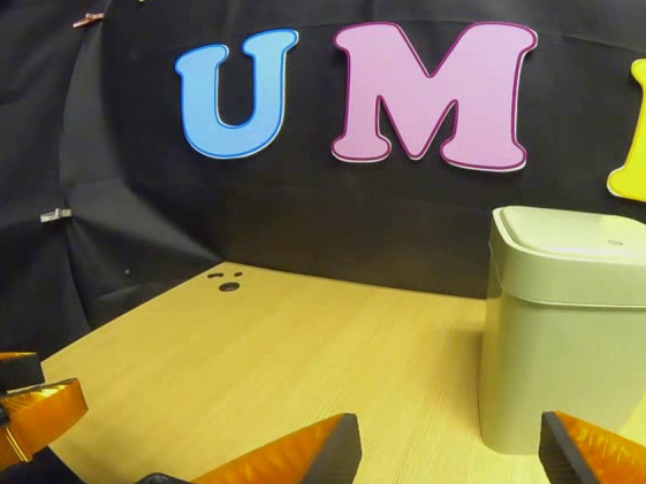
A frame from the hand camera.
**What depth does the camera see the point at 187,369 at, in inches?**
roughly 22.7 in

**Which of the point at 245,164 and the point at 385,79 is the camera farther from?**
the point at 245,164

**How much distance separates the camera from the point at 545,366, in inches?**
roughly 10.8 in

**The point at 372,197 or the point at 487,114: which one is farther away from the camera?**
the point at 372,197

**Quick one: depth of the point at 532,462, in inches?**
roughly 12.0 in

